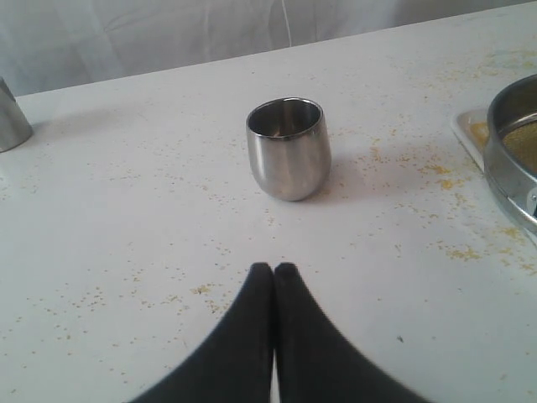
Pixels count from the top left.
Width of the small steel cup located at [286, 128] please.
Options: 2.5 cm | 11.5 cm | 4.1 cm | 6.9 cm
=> 6.9 cm
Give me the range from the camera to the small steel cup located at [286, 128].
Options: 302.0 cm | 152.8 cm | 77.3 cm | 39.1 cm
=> 39.1 cm
